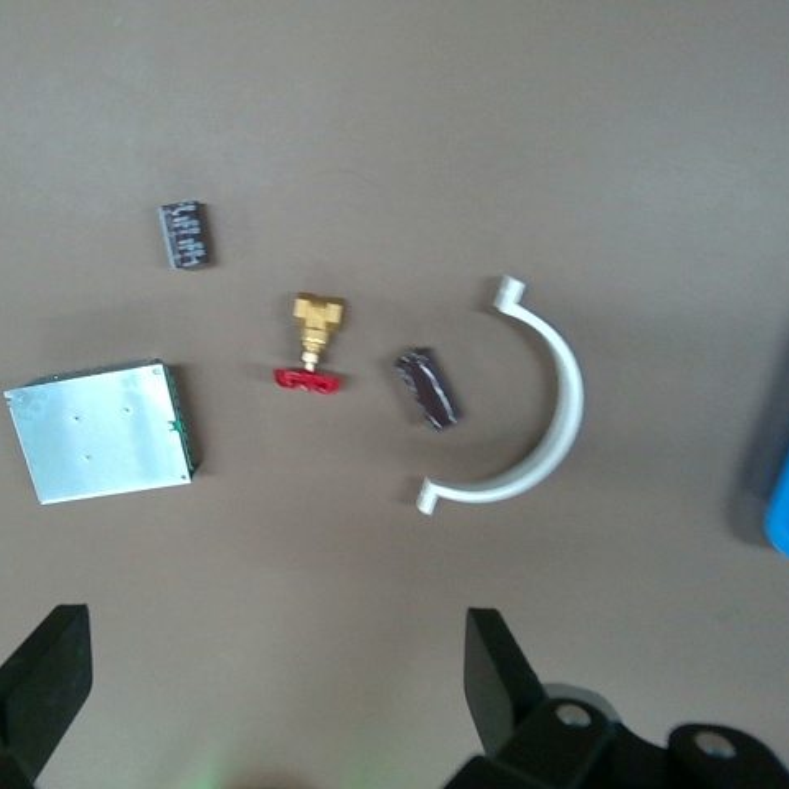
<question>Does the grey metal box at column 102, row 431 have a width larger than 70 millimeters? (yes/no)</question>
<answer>Yes.</answer>
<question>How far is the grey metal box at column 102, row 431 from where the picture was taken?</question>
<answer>500 millimeters from the camera.</answer>
